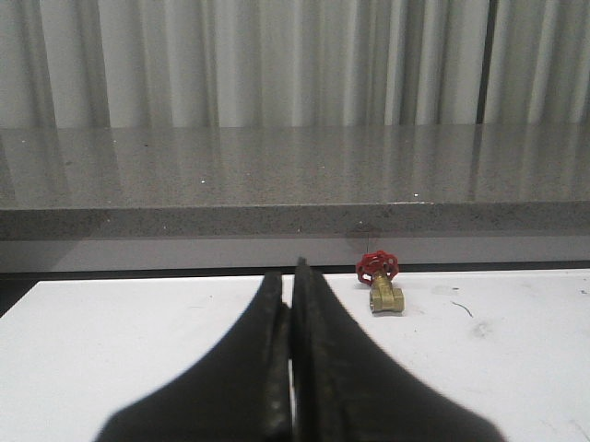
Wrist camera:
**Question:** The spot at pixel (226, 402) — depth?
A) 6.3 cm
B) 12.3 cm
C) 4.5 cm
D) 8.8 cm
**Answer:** A

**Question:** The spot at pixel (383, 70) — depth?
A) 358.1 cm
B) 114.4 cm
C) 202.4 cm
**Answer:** B

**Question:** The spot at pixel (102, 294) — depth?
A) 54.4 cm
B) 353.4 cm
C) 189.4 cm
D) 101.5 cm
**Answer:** A

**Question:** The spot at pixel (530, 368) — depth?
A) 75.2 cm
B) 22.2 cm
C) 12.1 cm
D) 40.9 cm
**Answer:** D

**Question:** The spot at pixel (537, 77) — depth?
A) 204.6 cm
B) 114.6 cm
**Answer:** B

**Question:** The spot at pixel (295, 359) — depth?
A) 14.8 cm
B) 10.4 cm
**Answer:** B

